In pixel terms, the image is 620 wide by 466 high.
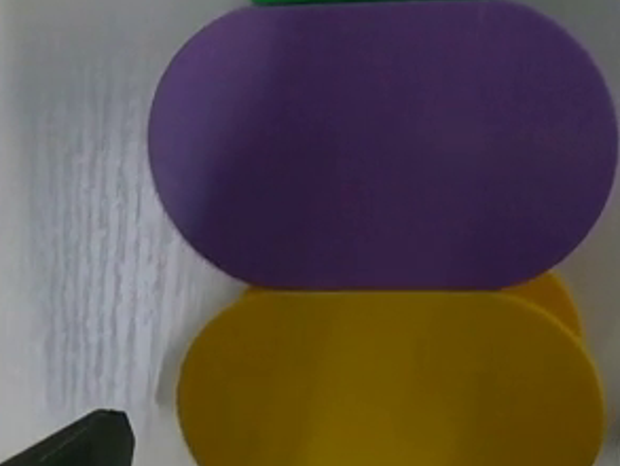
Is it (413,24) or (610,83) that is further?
(610,83)

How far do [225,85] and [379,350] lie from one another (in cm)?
4.1

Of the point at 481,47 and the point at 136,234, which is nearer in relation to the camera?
the point at 481,47

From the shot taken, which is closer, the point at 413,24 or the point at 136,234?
the point at 413,24

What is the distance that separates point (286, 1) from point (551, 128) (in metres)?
0.037

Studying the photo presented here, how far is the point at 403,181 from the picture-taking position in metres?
0.111

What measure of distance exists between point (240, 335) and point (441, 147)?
0.128ft

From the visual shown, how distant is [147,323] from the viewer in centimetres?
15.7

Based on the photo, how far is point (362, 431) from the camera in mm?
120

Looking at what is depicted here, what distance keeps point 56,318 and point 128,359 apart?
0.051 ft

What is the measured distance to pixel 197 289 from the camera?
6.05 inches

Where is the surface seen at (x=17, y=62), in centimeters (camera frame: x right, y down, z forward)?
(-5.0, -2.9, 15.1)

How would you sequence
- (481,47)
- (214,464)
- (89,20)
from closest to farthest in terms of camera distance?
(481,47) → (214,464) → (89,20)

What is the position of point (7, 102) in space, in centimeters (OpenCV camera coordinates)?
(-5.2, -2.2, 15.3)

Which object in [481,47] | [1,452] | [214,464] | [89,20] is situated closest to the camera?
[481,47]

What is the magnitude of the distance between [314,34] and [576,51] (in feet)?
0.108

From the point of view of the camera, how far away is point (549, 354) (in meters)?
0.112

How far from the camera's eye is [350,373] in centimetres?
11.8

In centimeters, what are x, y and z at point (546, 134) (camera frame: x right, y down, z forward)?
(3.0, -1.3, 10.6)

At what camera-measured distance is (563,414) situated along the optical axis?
113 millimetres

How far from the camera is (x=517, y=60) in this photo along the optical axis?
0.343 ft

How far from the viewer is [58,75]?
150 millimetres
